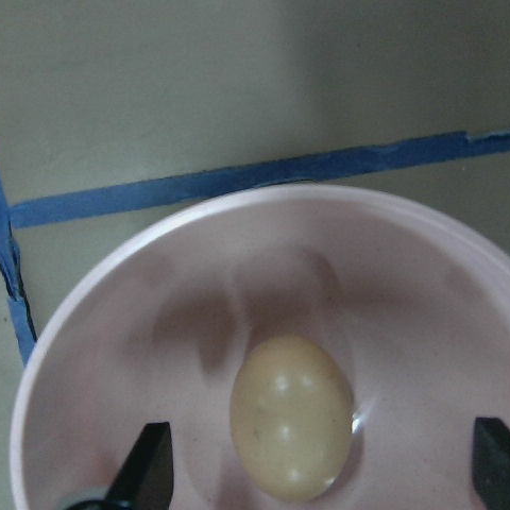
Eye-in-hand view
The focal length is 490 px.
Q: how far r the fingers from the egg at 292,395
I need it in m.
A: Roughly 0.015 metres.
